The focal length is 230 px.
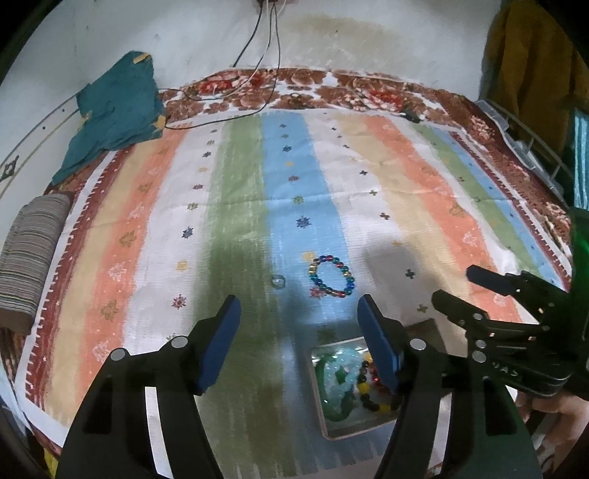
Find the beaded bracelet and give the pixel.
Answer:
(332, 276)

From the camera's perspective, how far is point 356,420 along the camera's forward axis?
0.19 metres

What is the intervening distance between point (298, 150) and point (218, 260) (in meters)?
0.31

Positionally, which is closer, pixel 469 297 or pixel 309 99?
pixel 469 297

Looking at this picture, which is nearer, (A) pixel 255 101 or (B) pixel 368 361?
(B) pixel 368 361

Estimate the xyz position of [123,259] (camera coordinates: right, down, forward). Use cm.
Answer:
(-29.1, 2.7, 29.4)

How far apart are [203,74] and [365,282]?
1.00m

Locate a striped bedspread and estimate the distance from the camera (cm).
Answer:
[250, 206], 37.3 cm

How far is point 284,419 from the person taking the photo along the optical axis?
0.19m

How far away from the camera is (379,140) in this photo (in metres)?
0.54

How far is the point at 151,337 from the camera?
0.23m

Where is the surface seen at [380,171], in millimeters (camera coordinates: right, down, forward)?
(178, -156, 450)

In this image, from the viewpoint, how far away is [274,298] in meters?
0.28

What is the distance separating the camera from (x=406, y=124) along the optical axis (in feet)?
2.08

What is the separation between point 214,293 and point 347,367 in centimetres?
18.9

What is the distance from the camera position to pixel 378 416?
0.19 m

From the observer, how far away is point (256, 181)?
1.356 feet

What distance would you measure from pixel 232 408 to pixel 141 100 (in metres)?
0.92

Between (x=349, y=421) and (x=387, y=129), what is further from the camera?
(x=387, y=129)
